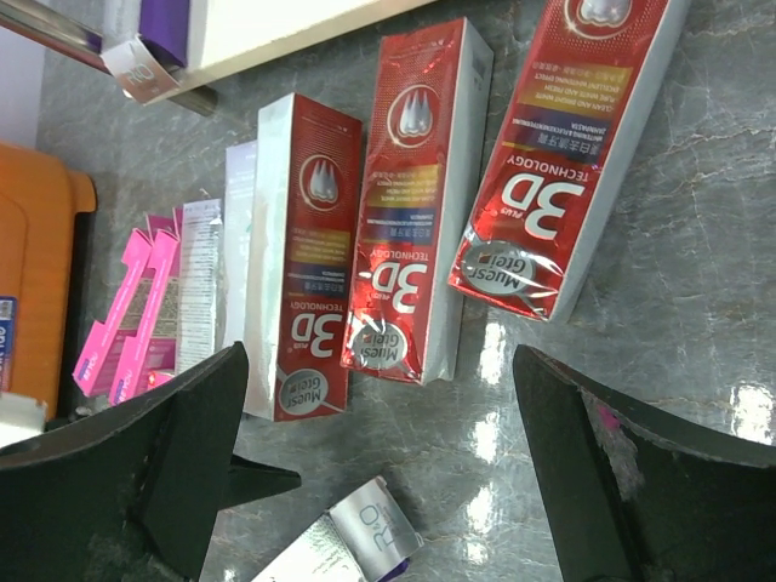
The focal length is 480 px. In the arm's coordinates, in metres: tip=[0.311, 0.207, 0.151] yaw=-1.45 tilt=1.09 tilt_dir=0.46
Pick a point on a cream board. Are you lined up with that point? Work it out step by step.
Cream board: at (235, 35)
Spot straight below the gripper: (512, 355)
Error right in the image ≈ -0.151 m
Error up in the image ≈ 0.209 m
Image right, in the arm's axes = (cos(yaw), sin(yaw)) = (cos(-1.45), sin(-1.45)) = (0.121, -0.993)
Image up, in the arm's axes = (-sin(yaw), cos(yaw)) = (0.993, 0.121)
Move = error right × image right + error up × image up = -0.151 × (0.121, -0.993) + 0.209 × (0.993, 0.121) = (0.189, 0.175) m
New position = tip + move = (0.311, 0.207) + (0.189, 0.175) = (0.500, 0.382) m
Distance to move = √(0.189² + 0.175²) = 0.258 m
Lined up (within 0.02 m)? 0.258 ≥ 0.02, so no
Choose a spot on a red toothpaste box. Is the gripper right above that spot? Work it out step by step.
Red toothpaste box: at (588, 85)
Spot straight below the gripper: (512, 355)
Error right in the image ≈ 0.054 m
Error up in the image ≈ 0.121 m
Image right, in the arm's axes = (cos(yaw), sin(yaw)) = (cos(-1.45), sin(-1.45)) = (0.121, -0.993)
Image up, in the arm's axes = (-sin(yaw), cos(yaw)) = (0.993, 0.121)
Move = error right × image right + error up × image up = 0.054 × (0.121, -0.993) + 0.121 × (0.993, 0.121) = (0.127, -0.039) m
New position = tip + move = (0.311, 0.207) + (0.127, -0.039) = (0.438, 0.168) m
Distance to move = √(0.127² + (-0.039)²) = 0.133 m
Lined up (within 0.02 m)? 0.133 ≥ 0.02, so no
